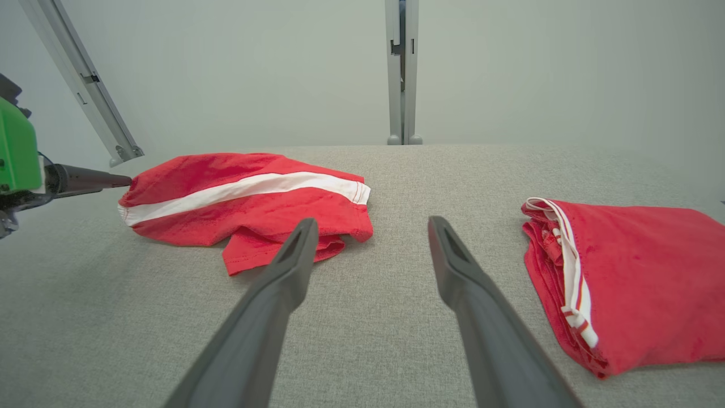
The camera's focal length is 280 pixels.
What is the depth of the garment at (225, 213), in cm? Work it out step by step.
Physical span: about 29.2 cm
Edge pixels: (124, 221), (366, 204)
Span in the image = sqrt((366 - 124)^2 + (221 - 204)^2) = 243 px
Depth = focal length * physical span / span in the image = 280 * 29.2 / 243 = 33.6 cm
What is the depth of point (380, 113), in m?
0.86
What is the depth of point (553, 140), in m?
0.81
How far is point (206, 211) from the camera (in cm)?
33.0
